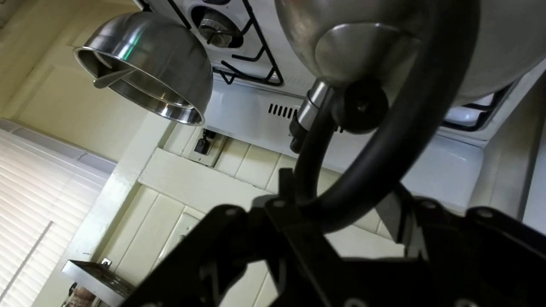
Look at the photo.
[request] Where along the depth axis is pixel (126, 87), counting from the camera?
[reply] 57.2 cm.
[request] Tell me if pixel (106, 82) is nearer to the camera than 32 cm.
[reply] Nope.
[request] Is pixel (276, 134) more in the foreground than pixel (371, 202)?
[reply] Nope.
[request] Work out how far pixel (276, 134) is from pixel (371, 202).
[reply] 50.9 cm.
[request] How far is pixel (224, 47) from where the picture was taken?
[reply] 54.8 cm.
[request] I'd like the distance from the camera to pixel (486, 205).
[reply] 55.7 cm.
